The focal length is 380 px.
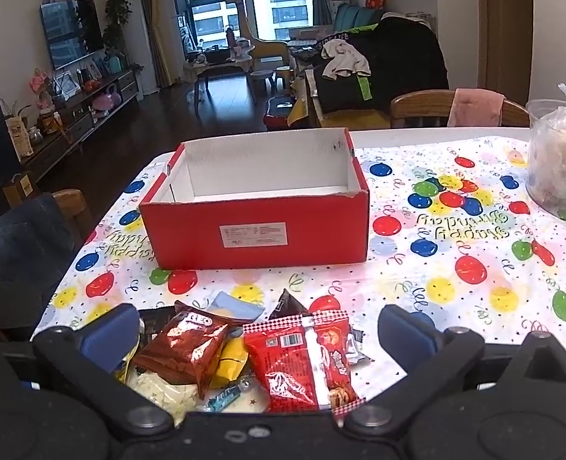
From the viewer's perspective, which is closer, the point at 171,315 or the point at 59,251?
the point at 171,315

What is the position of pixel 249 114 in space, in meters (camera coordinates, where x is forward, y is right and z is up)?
(3.364, -0.298, 1.054)

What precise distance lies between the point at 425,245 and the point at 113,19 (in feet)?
15.793

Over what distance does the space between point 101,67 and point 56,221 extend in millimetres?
4001

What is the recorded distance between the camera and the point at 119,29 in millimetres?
3965

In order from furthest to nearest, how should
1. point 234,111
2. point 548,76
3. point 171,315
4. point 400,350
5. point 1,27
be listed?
point 234,111 > point 1,27 > point 548,76 > point 171,315 > point 400,350

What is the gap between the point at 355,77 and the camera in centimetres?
201.0

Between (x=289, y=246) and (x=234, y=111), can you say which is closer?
(x=289, y=246)

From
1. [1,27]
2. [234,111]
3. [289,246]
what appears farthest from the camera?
[234,111]

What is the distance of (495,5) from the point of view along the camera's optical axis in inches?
72.98

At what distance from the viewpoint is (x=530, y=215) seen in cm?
52.2

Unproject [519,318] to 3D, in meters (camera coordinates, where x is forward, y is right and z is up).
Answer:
(0.370, 0.274, -0.103)

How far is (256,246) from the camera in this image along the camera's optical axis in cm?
47.6

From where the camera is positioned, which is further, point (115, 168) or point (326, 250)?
point (115, 168)

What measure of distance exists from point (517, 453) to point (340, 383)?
0.285 m

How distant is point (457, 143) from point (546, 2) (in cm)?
87.0

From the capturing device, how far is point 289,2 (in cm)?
447.5

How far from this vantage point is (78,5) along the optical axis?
126.29 inches

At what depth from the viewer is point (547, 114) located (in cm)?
52.9

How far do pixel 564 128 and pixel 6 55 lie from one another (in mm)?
3463

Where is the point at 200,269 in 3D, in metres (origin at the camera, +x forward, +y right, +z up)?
(0.506, -0.112, -0.054)

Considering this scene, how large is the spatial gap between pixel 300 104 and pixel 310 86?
0.203 m

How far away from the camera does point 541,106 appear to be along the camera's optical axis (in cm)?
54.9
